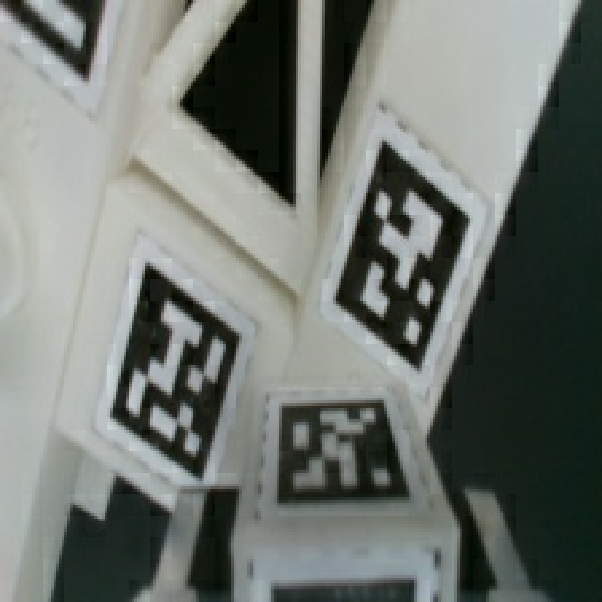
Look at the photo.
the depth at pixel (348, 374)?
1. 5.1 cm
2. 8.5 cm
2.
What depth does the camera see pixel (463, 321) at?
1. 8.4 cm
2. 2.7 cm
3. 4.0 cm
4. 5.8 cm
1.
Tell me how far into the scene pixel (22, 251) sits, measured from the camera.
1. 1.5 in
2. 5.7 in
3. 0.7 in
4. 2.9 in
4.
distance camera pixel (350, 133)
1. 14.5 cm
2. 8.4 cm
2.
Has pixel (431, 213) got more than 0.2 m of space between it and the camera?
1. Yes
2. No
2.
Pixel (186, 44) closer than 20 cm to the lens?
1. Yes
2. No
1.
